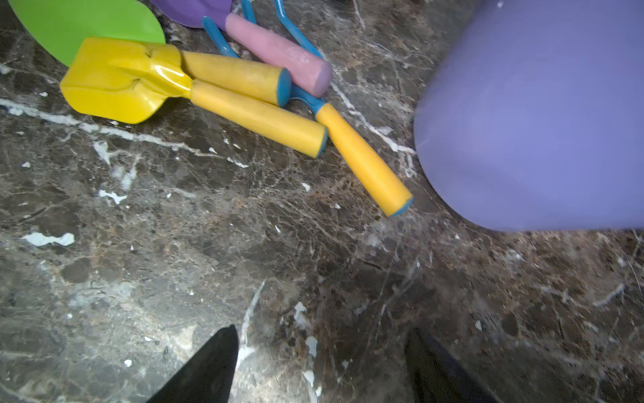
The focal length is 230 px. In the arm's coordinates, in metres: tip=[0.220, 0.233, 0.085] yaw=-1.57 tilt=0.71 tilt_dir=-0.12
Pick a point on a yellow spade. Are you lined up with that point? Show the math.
Yellow spade: pixel (121, 77)
Spot straight below the gripper: (308, 305)
Error right in the picture: about -0.136 m
Error up in the picture: about 0.144 m
Picture right, in the arm's axes = (cos(yaw), sin(yaw)) = (cos(-1.57), sin(-1.57)) = (0.001, -1.000)
Picture up, in the arm's axes = (-sin(yaw), cos(yaw)) = (1.000, 0.001)
Move = error right * picture right + error up * picture up = -0.136 * (0.001, -1.000) + 0.144 * (1.000, 0.001) = (0.144, 0.136) m
Goal = tip + move = (0.220, 0.233) + (0.144, 0.136) = (0.364, 0.369) m
Distance to move = sqrt(0.144^2 + 0.136^2) = 0.198 m
Lined up (within 0.02 m)? 0.198 >= 0.02, so no
